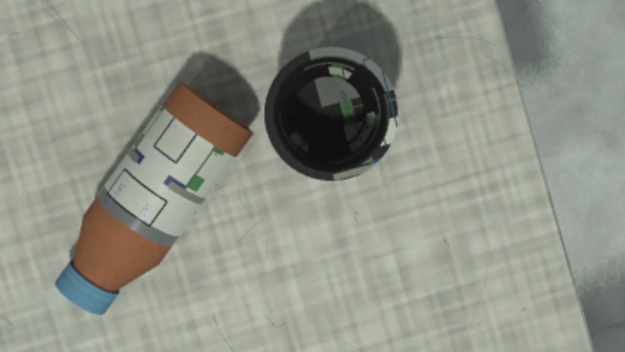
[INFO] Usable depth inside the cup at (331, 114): 53 millimetres
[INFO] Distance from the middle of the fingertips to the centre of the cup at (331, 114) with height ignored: 44 millimetres
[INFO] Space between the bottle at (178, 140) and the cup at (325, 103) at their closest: 11 millimetres
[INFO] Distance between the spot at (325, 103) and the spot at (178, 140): 86 millimetres
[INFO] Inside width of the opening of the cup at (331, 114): 56 millimetres
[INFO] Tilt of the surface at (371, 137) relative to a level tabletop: 80°
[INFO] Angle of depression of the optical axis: 85°
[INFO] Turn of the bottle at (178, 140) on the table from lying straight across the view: 54°
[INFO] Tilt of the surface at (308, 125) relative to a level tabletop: 0°
